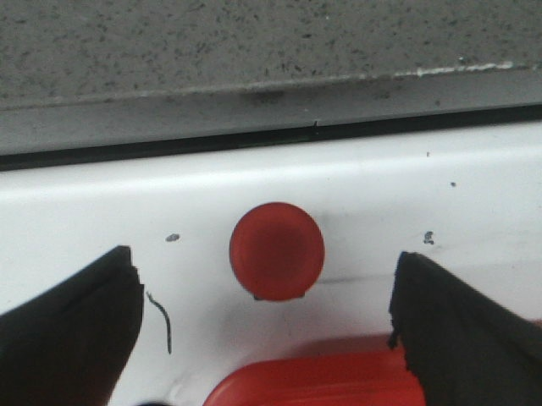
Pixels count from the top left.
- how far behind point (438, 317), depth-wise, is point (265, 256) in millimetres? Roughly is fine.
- About 74 mm.
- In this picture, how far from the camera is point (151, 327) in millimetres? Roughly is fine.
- 227 mm.
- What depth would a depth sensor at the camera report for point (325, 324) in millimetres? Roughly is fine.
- Depth: 223 mm.
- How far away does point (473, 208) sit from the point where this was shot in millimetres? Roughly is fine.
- It's 245 mm away.
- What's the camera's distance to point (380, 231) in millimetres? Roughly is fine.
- It's roughly 241 mm from the lens.
